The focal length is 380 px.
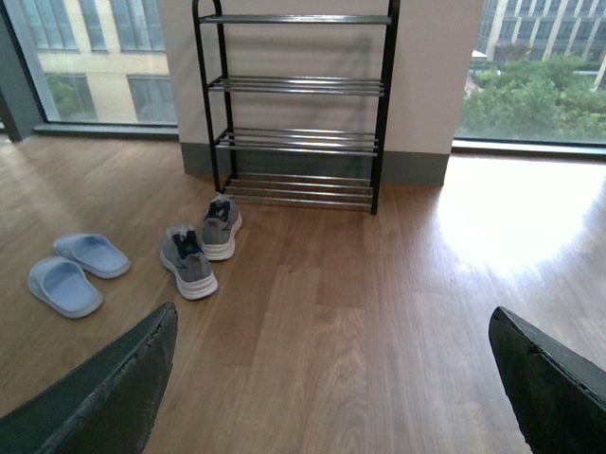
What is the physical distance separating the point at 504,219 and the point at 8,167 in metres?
1.66

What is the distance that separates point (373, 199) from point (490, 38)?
2.390 feet

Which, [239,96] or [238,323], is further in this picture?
[239,96]

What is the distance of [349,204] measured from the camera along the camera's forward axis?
3.875ft

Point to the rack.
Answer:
(295,85)

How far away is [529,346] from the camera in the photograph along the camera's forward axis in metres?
0.08

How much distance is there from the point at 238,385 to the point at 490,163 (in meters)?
1.31

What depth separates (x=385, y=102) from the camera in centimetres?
101.6

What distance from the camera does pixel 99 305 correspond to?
79.9 centimetres

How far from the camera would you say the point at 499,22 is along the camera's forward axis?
1.26 meters

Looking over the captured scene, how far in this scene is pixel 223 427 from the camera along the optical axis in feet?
1.96

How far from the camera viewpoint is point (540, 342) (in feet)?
0.27

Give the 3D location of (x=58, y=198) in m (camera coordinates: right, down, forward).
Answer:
(-0.751, -0.102, 1.147)

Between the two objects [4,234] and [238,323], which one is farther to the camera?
[4,234]

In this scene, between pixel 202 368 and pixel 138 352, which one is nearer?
pixel 138 352

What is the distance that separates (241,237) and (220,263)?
120 mm

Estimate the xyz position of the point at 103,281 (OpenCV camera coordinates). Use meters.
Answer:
(-0.458, 0.115, 0.861)

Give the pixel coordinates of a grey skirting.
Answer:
(417,169)

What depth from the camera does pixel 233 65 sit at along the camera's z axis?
1115mm
